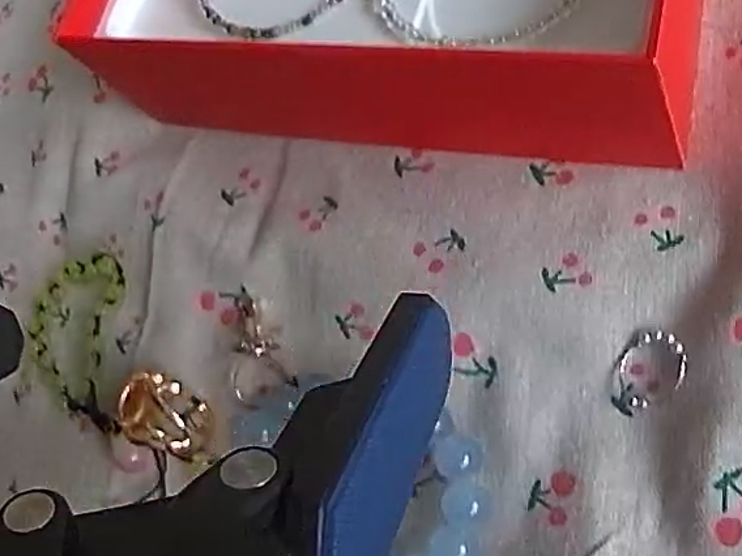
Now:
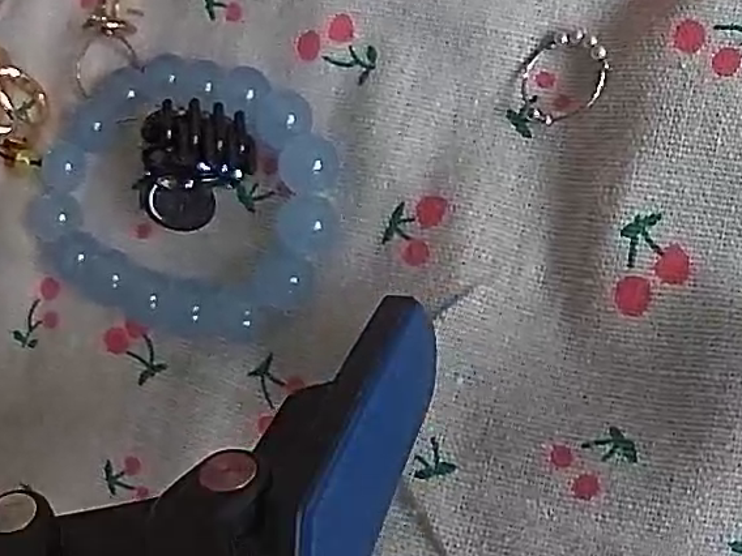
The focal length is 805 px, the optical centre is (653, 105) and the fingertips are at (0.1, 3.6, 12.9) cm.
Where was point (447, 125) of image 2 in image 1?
[565, 415]
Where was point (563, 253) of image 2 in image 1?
[672, 506]
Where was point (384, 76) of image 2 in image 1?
[506, 380]
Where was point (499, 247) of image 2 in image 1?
[622, 505]
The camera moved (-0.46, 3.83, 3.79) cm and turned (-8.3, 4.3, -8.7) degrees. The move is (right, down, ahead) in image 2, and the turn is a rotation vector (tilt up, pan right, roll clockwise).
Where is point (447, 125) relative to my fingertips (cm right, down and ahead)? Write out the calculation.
Same point in image 1: (565, 415)
Lens distortion: too large to triangulate
Depth ≈ 14.5 cm
Right of the camera = (x - centre x) × depth / focal length = (447 - 653) × 14.5 / 805 = -3.7 cm
Down from the camera = (y - centre y) × depth / focal length = (125 - 105) × 14.5 / 805 = 0.4 cm
From the fingertips = (right, down, depth) - fingertips = (-3.7, 0.4, 14.5) - (0.1, 3.6, 12.9) = (-3.8, -3.2, 1.6) cm
Between the fingers? no
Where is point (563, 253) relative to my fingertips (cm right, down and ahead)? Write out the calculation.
Same point in image 1: (672, 506)
Lens distortion: too large to triangulate
Depth ≈ 13.6 cm
Right of the camera = (x - centre x) × depth / focal length = (563 - 653) × 13.6 / 805 = -1.5 cm
Down from the camera = (y - centre y) × depth / focal length = (253 - 105) × 13.6 / 805 = 2.5 cm
From the fingertips = (right, down, depth) - fingertips = (-1.5, 2.5, 13.6) - (0.1, 3.6, 12.9) = (-1.6, -1.1, 0.7) cm
Between the fingers? maybe
